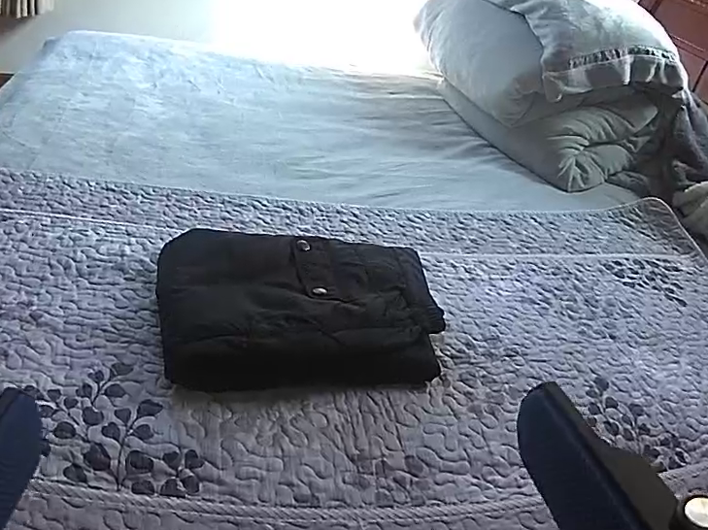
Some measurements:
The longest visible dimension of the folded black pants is 34.0 cm.
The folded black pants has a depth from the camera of 64.7 cm.
